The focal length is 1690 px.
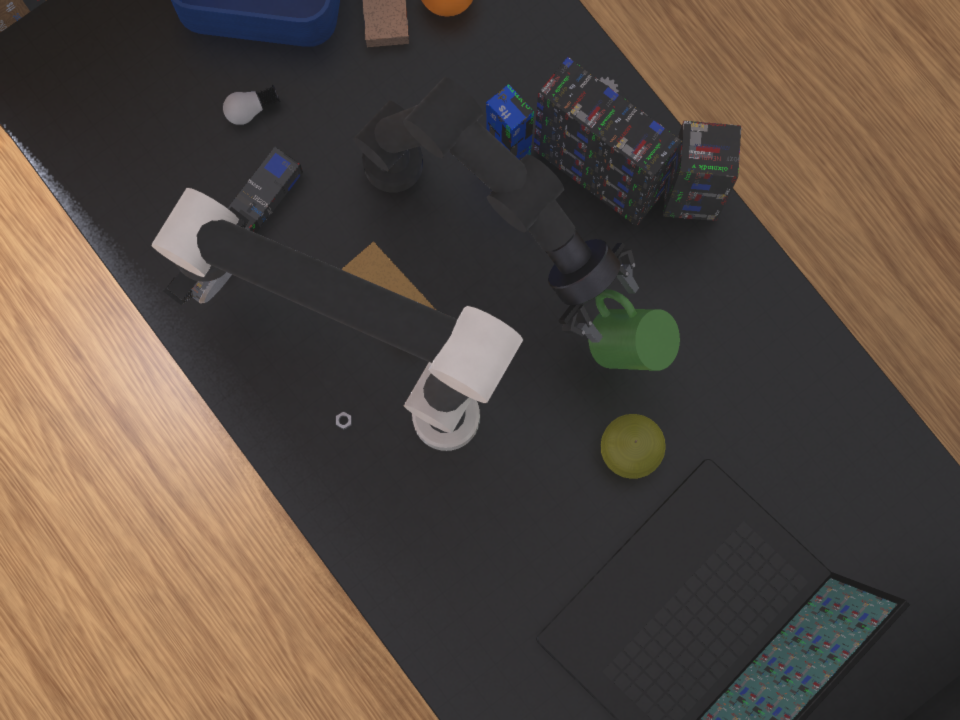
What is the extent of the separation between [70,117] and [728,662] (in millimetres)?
1127

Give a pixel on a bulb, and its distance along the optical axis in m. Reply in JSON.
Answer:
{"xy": [247, 104], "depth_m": 2.243}

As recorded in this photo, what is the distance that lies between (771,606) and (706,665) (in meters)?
0.112

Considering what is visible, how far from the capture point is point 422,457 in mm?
2191

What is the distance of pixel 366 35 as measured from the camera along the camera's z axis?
2273 millimetres

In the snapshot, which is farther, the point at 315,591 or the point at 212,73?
the point at 315,591

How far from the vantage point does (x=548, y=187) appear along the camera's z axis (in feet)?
6.284

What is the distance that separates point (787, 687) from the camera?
2005mm

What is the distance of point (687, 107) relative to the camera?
325.7 cm

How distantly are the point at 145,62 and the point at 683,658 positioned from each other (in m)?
1.067

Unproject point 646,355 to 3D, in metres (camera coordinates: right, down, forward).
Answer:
(0.197, -0.005, 2.005)

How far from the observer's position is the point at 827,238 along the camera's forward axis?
10.520ft

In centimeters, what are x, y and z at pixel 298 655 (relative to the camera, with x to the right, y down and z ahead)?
(-32.8, 53.4, 306.2)

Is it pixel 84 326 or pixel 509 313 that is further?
pixel 84 326

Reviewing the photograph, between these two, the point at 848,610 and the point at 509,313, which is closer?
the point at 848,610

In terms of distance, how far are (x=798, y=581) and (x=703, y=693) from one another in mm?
186

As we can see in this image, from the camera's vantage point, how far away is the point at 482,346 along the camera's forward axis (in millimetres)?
1630

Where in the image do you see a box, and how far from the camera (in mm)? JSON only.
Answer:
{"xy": [510, 121], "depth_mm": 2084}

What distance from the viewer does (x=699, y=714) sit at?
211.6 centimetres
